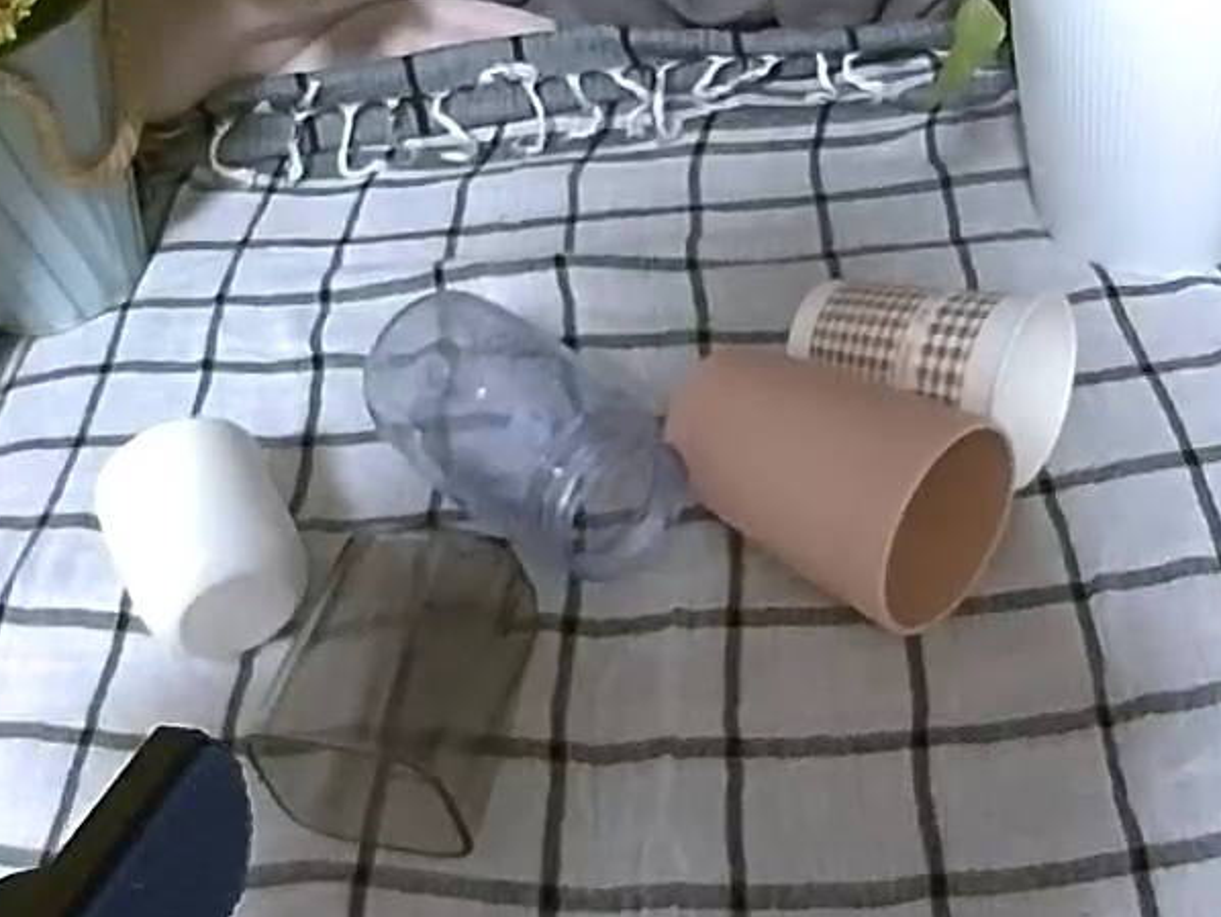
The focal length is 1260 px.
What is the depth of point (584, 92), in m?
0.679
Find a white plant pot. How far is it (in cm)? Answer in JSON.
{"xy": [1154, 80], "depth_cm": 48.0}
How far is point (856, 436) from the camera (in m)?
0.396
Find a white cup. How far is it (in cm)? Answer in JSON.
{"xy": [203, 542], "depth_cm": 39.8}
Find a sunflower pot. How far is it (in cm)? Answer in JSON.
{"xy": [21, 182], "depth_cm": 53.4}
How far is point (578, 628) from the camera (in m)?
0.430
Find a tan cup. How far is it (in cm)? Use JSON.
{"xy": [860, 487], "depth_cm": 38.5}
